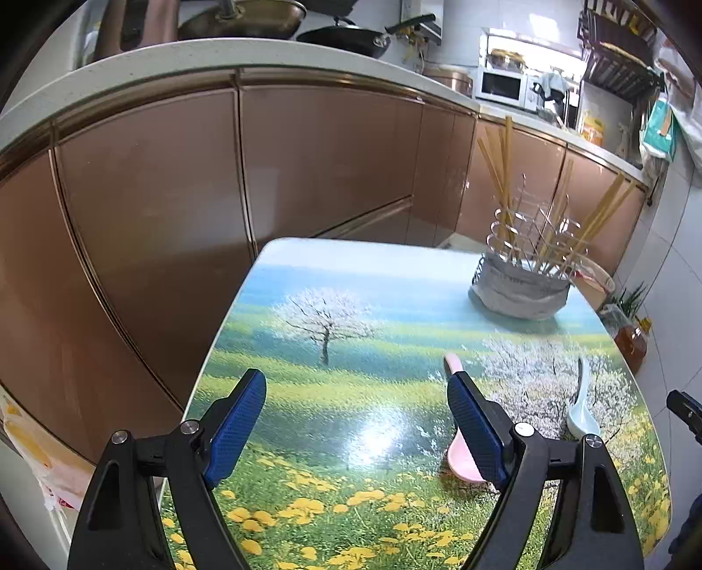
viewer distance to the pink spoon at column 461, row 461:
0.173 m
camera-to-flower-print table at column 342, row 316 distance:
0.321 m
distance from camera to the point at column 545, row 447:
0.058 m
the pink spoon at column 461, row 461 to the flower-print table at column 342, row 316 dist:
0.207 m
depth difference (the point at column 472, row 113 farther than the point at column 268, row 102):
0.616 m
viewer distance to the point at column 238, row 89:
0.263 m
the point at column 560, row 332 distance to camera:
0.315 m
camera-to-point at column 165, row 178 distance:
0.257 m
